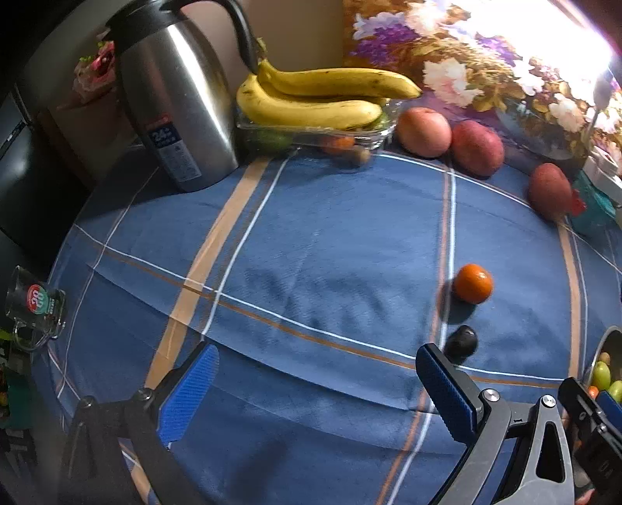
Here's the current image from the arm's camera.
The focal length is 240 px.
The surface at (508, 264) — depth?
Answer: 193 millimeters
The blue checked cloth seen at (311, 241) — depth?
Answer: 222 millimeters
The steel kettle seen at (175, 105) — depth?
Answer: 164 millimeters
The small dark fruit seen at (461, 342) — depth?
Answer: 158 millimeters
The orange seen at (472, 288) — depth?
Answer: 165 millimeters
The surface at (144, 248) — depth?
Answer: 240 millimeters
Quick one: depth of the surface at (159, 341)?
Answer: 192 millimeters
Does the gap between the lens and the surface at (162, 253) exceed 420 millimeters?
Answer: No
